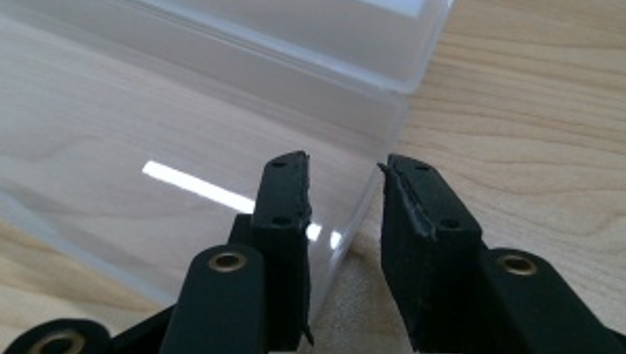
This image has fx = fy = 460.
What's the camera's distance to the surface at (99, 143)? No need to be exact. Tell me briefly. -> About 13 centimeters from the camera.
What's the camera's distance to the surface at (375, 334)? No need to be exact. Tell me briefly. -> About 11 centimeters from the camera.
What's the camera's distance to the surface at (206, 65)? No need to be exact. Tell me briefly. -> About 14 centimeters from the camera.
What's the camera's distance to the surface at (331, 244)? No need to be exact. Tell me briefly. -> About 10 centimeters from the camera.
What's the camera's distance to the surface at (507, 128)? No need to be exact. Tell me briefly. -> About 14 centimeters from the camera.
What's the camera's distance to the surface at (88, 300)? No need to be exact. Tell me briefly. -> About 11 centimeters from the camera.
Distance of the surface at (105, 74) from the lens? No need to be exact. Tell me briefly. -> About 15 centimeters.
